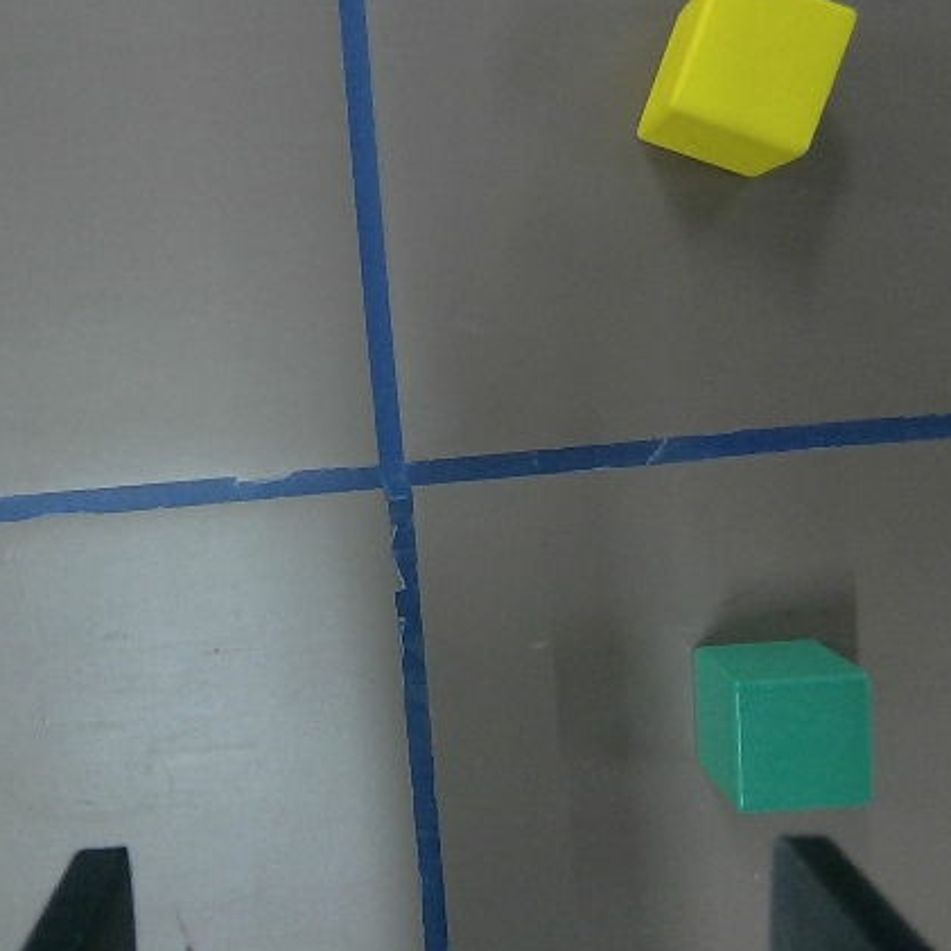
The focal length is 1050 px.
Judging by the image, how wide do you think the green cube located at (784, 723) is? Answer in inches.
2.5 inches
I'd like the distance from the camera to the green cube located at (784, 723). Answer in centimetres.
37.1 centimetres
